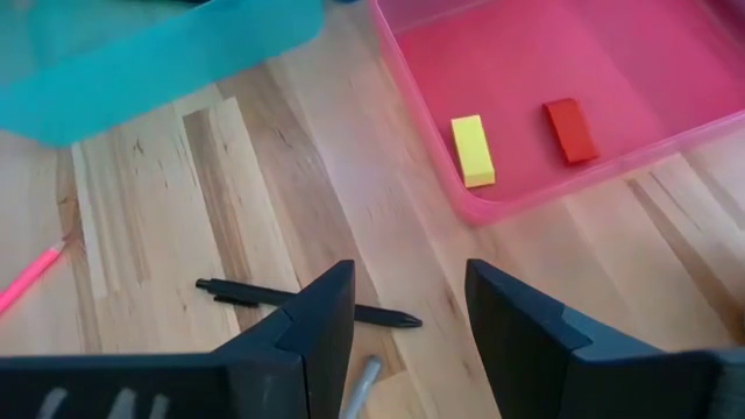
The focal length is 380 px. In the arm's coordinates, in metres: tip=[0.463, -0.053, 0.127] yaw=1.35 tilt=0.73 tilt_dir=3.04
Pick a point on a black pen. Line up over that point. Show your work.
Black pen: pixel (261, 293)
Going straight down, the gripper lands at: (420, 316)
Error right in the image ≈ -0.098 m
Error up in the image ≈ 0.014 m
Image right, in the arm's axes = (cos(yaw), sin(yaw)) = (cos(1.35), sin(1.35)) = (0.219, 0.976)
Image up, in the arm's axes = (-sin(yaw), cos(yaw)) = (-0.976, 0.219)
Move = error right * image right + error up * image up = -0.098 * (0.219, 0.976) + 0.014 * (-0.976, 0.219) = (-0.035, -0.093) m
New position = tip + move = (0.463, -0.053) + (-0.035, -0.093) = (0.428, -0.146) m
Distance to move = sqrt((-0.035)^2 + (-0.093)^2) = 0.099 m
Lined up to begin with (within 0.02 m)? 0.099 >= 0.02, so no
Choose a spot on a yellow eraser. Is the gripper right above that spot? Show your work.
Yellow eraser: pixel (472, 149)
Going straight down, the gripper lands at: (420, 316)
Error right in the image ≈ 0.038 m
Error up in the image ≈ 0.108 m
Image right, in the arm's axes = (cos(yaw), sin(yaw)) = (cos(1.35), sin(1.35)) = (0.219, 0.976)
Image up, in the arm's axes = (-sin(yaw), cos(yaw)) = (-0.976, 0.219)
Move = error right * image right + error up * image up = 0.038 * (0.219, 0.976) + 0.108 * (-0.976, 0.219) = (-0.097, 0.061) m
New position = tip + move = (0.463, -0.053) + (-0.097, 0.061) = (0.366, 0.008) m
Distance to move = sqrt((-0.097)^2 + 0.061^2) = 0.115 m
Lined up (within 0.02 m)? 0.115 >= 0.02, so no
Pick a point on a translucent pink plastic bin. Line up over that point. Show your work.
Translucent pink plastic bin: pixel (605, 70)
Going straight down, the gripper lands at: (420, 316)
Error right in the image ≈ 0.142 m
Error up in the image ≈ 0.173 m
Image right, in the arm's axes = (cos(yaw), sin(yaw)) = (cos(1.35), sin(1.35)) = (0.219, 0.976)
Image up, in the arm's axes = (-sin(yaw), cos(yaw)) = (-0.976, 0.219)
Move = error right * image right + error up * image up = 0.142 * (0.219, 0.976) + 0.173 * (-0.976, 0.219) = (-0.138, 0.176) m
New position = tip + move = (0.463, -0.053) + (-0.138, 0.176) = (0.325, 0.123) m
Distance to move = sqrt((-0.138)^2 + 0.176^2) = 0.224 m
Lined up to begin with (within 0.02 m)? 0.224 >= 0.02, so no
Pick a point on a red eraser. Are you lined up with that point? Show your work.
Red eraser: pixel (570, 129)
Going straight down, the gripper lands at: (420, 316)
Error right in the image ≈ 0.106 m
Error up in the image ≈ 0.121 m
Image right, in the arm's axes = (cos(yaw), sin(yaw)) = (cos(1.35), sin(1.35)) = (0.219, 0.976)
Image up, in the arm's axes = (-sin(yaw), cos(yaw)) = (-0.976, 0.219)
Move = error right * image right + error up * image up = 0.106 * (0.219, 0.976) + 0.121 * (-0.976, 0.219) = (-0.095, 0.130) m
New position = tip + move = (0.463, -0.053) + (-0.095, 0.130) = (0.368, 0.077) m
Distance to move = sqrt((-0.095)^2 + 0.130^2) = 0.161 m
Lined up (within 0.02 m)? 0.161 >= 0.02, so no
